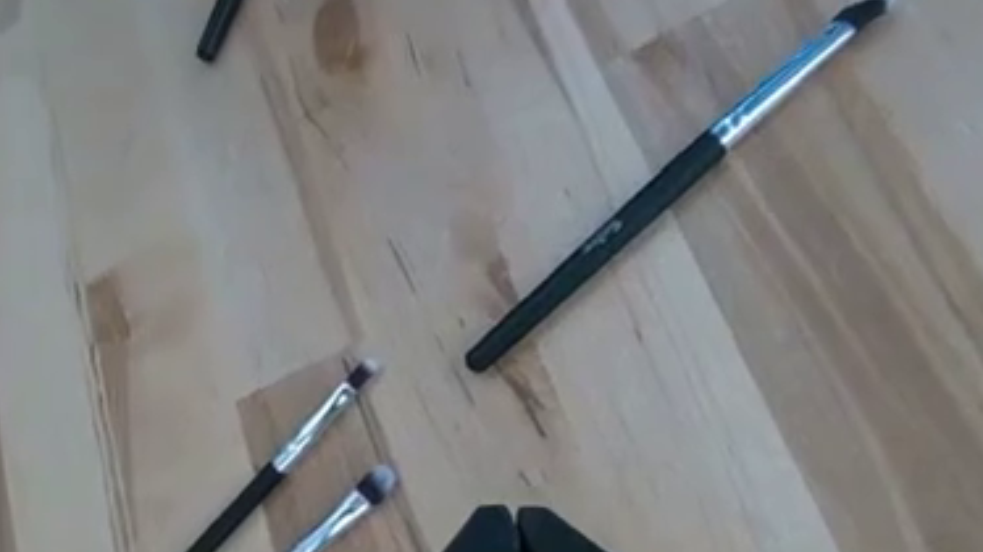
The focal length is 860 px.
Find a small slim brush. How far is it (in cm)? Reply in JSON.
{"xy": [379, 482], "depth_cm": 22.4}
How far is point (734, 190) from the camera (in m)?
0.21
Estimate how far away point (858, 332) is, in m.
0.19
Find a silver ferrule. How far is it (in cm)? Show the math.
Pixel: (776, 88)
Endpoints: (720, 137), (848, 25)
Size in pixels = sqrt((848 - 720)^2 + (137 - 25)^2) = 170 px
Real size ≈ 4.1 cm
Distance = focal length * real size / size in pixels = 860 * 4.1 / 170 = 20.7 cm
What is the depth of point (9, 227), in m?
0.30
